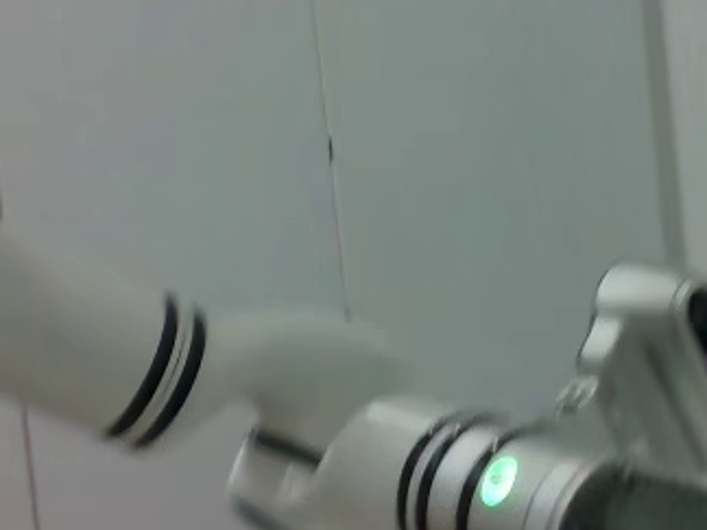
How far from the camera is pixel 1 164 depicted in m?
1.517

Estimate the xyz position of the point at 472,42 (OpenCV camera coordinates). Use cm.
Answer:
(13.2, -24.7, 145.7)

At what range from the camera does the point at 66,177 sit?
1.511 m

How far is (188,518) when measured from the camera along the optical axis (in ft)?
5.003

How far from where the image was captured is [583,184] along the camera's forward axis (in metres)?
1.454

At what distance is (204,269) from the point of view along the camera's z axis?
150.2 cm

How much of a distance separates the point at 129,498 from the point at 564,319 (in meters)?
0.532

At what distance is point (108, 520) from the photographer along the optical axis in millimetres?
1534

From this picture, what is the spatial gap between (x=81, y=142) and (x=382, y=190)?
0.339 m

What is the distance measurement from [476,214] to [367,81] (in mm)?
192

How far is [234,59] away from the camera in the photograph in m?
1.484

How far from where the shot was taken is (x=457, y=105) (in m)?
1.463

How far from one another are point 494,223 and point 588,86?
0.606ft

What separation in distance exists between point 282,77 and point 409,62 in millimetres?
142

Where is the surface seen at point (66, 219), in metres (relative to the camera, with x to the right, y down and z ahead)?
(-0.319, -0.051, 1.514)

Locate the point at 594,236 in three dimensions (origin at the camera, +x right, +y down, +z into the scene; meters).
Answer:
(0.269, -0.032, 1.456)

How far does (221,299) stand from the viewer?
1502 millimetres

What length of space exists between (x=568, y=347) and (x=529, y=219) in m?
0.151
